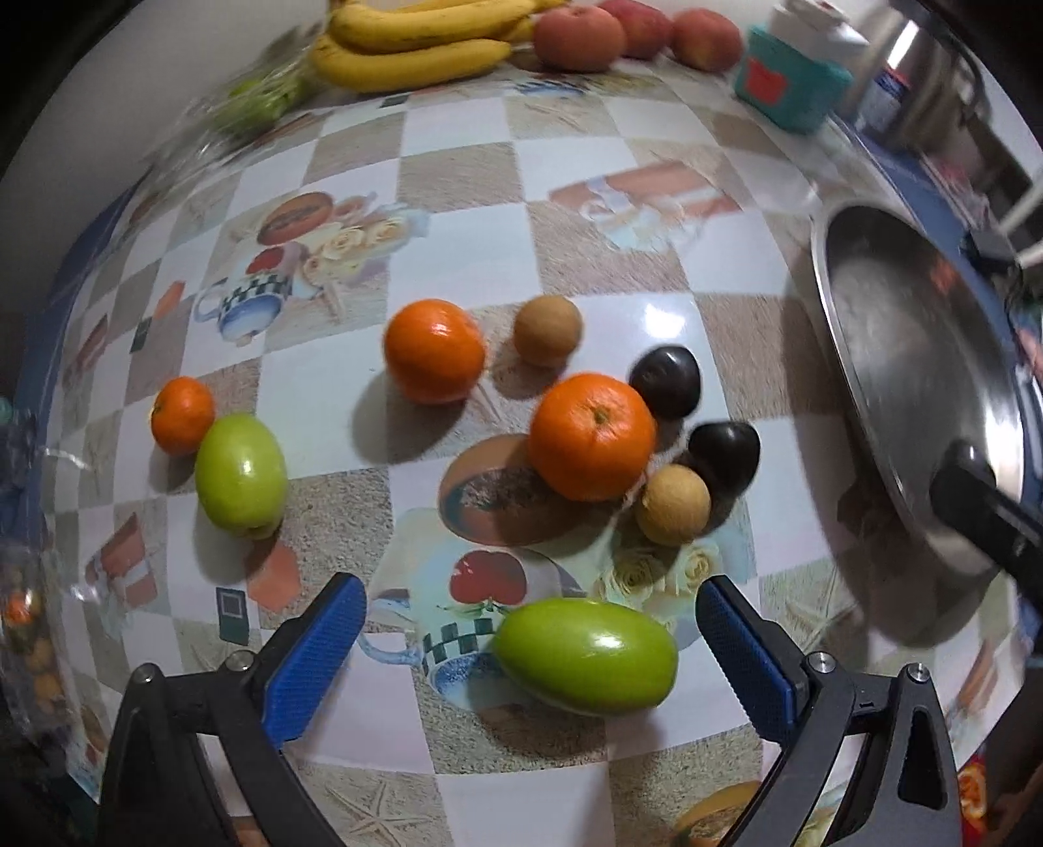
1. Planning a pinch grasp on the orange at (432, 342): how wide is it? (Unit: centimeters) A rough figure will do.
That'd be about 3 centimeters.
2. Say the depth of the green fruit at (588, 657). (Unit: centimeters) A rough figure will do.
Depth: 10 centimeters.
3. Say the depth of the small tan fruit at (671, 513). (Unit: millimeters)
I'd estimate 117 millimeters.
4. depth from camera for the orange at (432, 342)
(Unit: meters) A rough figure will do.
Approximately 0.12 meters.
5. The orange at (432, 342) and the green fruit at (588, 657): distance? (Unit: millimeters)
About 104 millimeters, straight-line.
